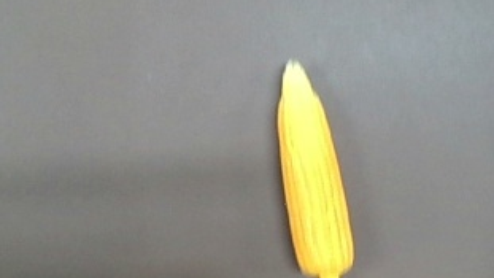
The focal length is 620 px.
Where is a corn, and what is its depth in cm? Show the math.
Location: (315, 189)
Edge pixels: (285, 188), (340, 179)
Size in pixels = √((340 - 285)² + (188 - 179)²) = 56 px
Physical size ≈ 4.5 cm
Distance = focal length · physical size / size in pixels = 620 · 4.5 / 56 = 49.8 cm
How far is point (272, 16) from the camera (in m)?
0.513
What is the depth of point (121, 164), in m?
0.542
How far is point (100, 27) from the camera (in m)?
0.518
